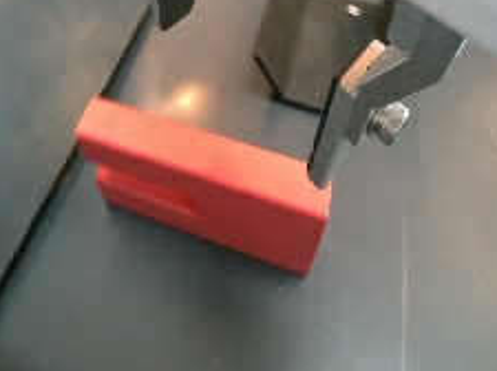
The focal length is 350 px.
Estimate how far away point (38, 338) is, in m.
0.21
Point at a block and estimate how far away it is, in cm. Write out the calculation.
Position in the image: (252, 202)
Edges: (77, 135), (324, 226)
Size in pixels = √((324 - 77)² + (226 - 135)²) = 263 px
Real size ≈ 14.7 cm
Depth = focal length · real size / size in pixels = 350 · 14.7 / 263 = 19.6 cm
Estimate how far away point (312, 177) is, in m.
0.13
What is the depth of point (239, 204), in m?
0.20
